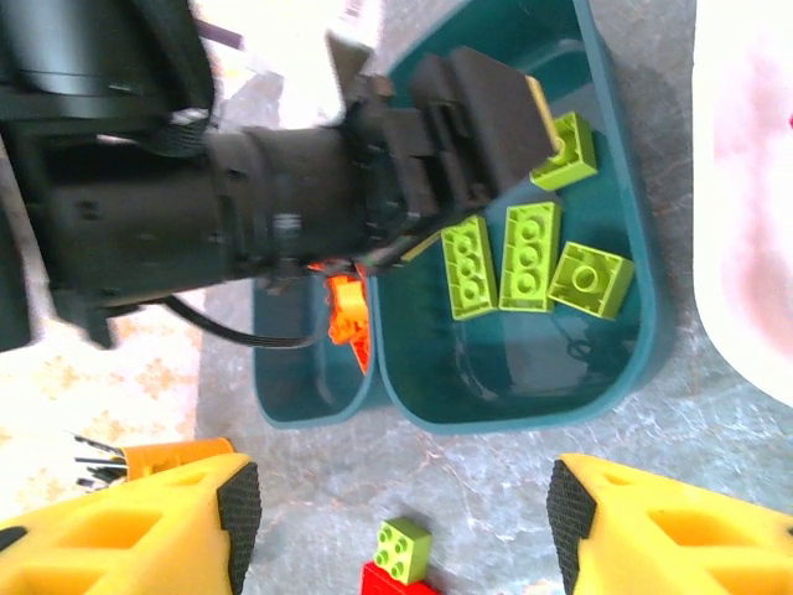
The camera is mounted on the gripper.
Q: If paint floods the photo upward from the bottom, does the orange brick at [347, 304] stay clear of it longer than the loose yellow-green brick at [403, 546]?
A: Yes.
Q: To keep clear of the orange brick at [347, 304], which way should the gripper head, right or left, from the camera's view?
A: Right.
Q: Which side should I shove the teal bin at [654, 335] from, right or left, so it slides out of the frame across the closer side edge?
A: Left.
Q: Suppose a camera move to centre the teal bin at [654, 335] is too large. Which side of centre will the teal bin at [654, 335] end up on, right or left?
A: Left.
